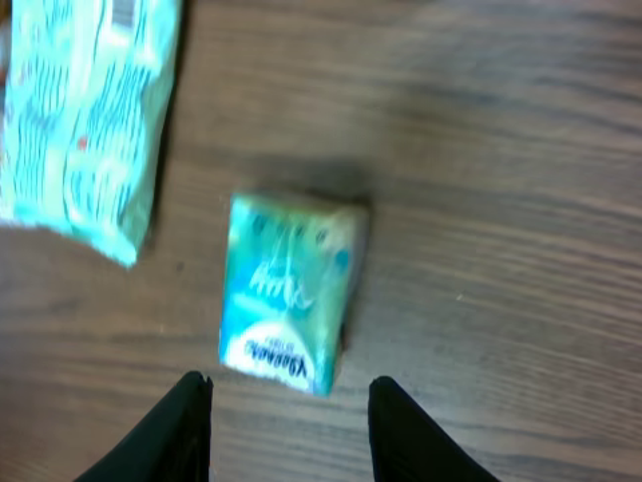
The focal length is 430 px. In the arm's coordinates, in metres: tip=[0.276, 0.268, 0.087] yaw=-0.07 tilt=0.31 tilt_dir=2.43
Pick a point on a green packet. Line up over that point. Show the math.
Green packet: at (294, 234)
Spot straight below the gripper: (339, 310)
Error right in the image ≈ -0.015 m
Error up in the image ≈ 0.025 m
Image right, in the arm's axes = (cos(yaw), sin(yaw)) = (cos(-0.07), sin(-0.07)) = (0.998, -0.070)
Image up, in the arm's axes = (-sin(yaw), cos(yaw)) = (0.070, 0.998)
Move = error right × image right + error up × image up = -0.015 × (0.998, -0.070) + 0.025 × (0.070, 0.998) = (-0.013, 0.026) m
Goal = tip + move = (0.276, 0.268) + (-0.013, 0.026) = (0.263, 0.294) m
Length of the move = √((-0.013)² + 0.026²) = 0.029 m
Lined up before moving (within 0.02 m)? 0.029 ≥ 0.02, so no
